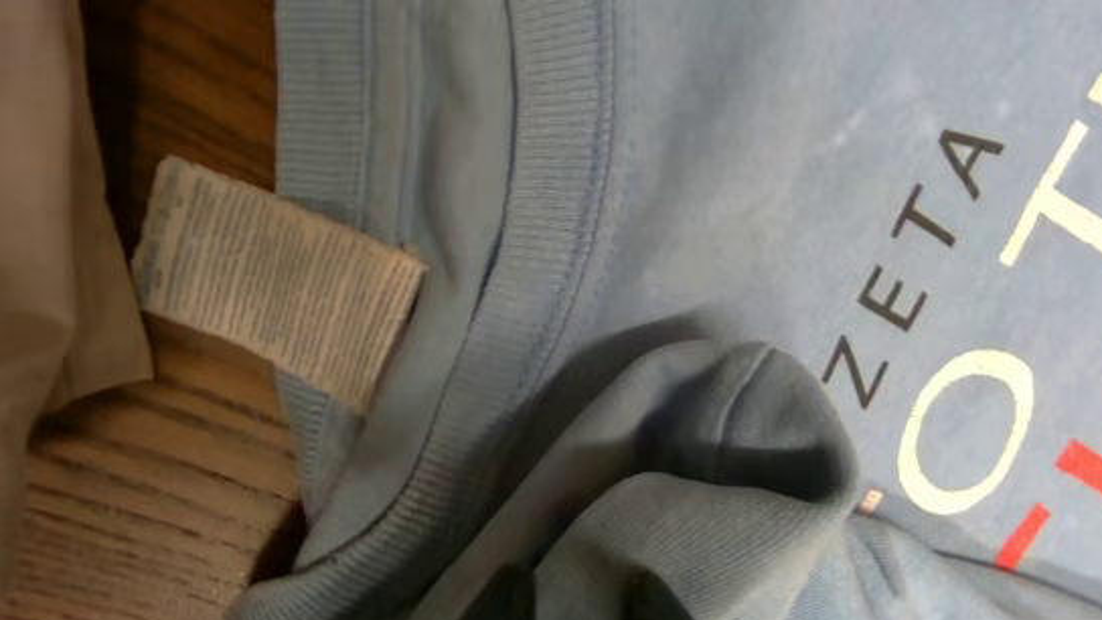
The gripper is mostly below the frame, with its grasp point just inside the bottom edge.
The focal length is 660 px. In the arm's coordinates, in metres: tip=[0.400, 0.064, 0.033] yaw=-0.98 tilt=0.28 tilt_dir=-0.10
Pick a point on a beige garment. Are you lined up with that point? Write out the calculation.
Beige garment: at (39, 333)
Going straight down, the gripper lands at: (568, 571)
Offset right in the picture ≈ -0.073 m
Offset up in the picture ≈ 0.037 m
Picture right, in the arm's axes = (cos(yaw), sin(yaw)) = (cos(-0.98), sin(-0.98)) = (0.557, -0.830)
Picture up, in the arm's axes = (-sin(yaw), cos(yaw)) = (0.830, 0.557)
Move = offset right × picture right + offset up × picture up = -0.073 × (0.557, -0.830) + 0.037 × (0.830, 0.557) = (-0.010, 0.081) m
Target = tip + move = (0.400, 0.064) + (-0.010, 0.081) = (0.390, 0.145) m
Distance to move = √((-0.010)² + 0.081²) = 0.082 m
Lined up (within 0.02 m)? 0.082 ≥ 0.02, so no
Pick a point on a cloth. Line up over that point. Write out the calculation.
Cloth: at (894, 185)
Going straight down, the gripper lands at: (568, 571)
Offset right in the picture ≈ 0.072 m
Offset up in the picture ≈ 0.060 m
Picture right, in the arm's axes = (cos(yaw), sin(yaw)) = (cos(-0.98), sin(-0.98)) = (0.557, -0.830)
Picture up, in the arm's axes = (-sin(yaw), cos(yaw)) = (0.830, 0.557)
Move = offset right × picture right + offset up × picture up = 0.072 × (0.557, -0.830) + 0.060 × (0.830, 0.557) = (0.090, -0.026) m
Target = tip + move = (0.400, 0.064) + (0.090, -0.026) = (0.490, 0.038) m
Distance to move = √(0.090² + (-0.026)²) = 0.094 m
Lined up before moving (within 0.02 m)? 0.094 ≥ 0.02, so no
